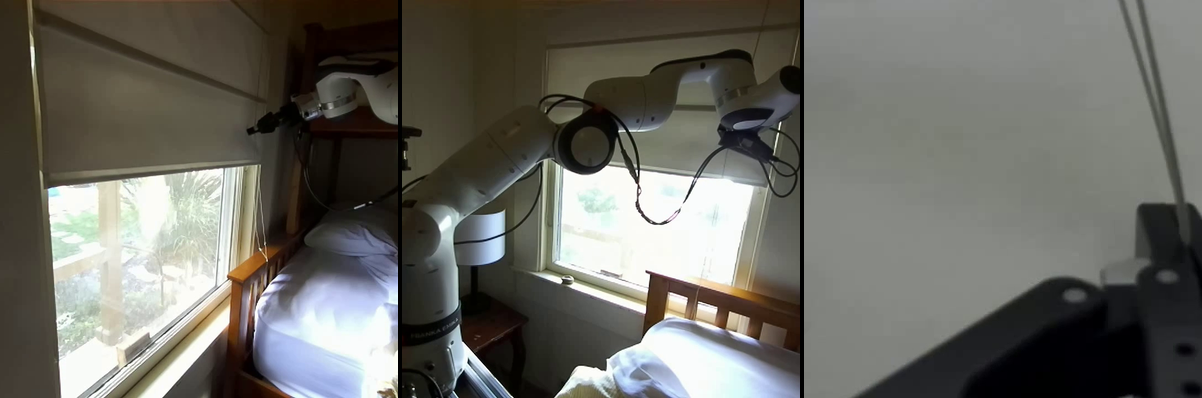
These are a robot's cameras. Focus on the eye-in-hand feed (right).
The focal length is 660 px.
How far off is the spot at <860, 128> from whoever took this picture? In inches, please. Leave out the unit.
6.3

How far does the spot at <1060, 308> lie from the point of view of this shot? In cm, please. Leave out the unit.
11.6

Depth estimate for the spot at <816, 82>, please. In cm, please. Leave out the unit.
16.0

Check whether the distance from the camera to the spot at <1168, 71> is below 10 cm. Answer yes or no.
No.

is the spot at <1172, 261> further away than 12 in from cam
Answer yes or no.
No.

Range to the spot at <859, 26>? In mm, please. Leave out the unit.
163

